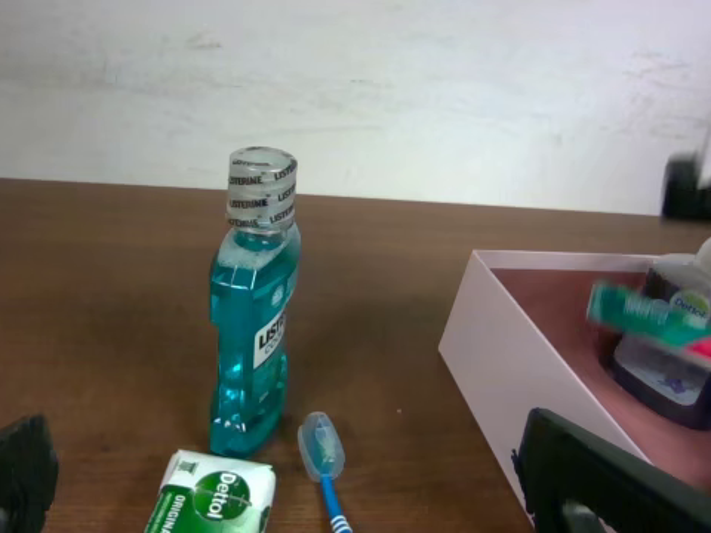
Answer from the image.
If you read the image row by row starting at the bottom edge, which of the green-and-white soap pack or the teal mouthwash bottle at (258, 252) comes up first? The green-and-white soap pack.
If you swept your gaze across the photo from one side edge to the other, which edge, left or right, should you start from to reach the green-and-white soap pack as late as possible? Right.
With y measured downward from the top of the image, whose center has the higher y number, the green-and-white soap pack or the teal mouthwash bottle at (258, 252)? The green-and-white soap pack.
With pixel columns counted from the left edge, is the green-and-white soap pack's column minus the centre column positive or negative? Negative.
